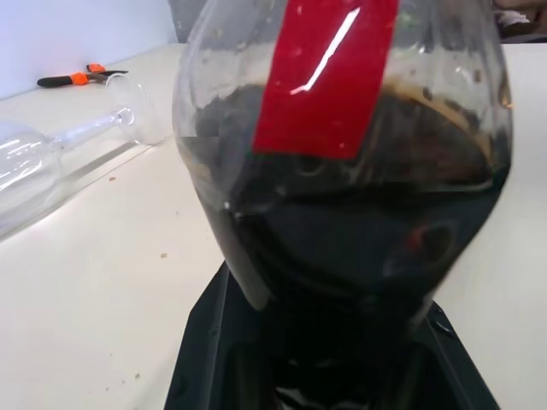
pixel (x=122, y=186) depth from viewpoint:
0.274 metres
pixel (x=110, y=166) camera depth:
0.303 metres
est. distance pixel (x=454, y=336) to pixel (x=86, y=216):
0.246 metres
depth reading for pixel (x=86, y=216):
0.242 metres
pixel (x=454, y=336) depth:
0.067 metres
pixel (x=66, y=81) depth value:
0.578 metres
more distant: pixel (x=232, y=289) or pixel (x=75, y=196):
Pixel (x=75, y=196)
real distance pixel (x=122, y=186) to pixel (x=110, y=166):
0.043 metres
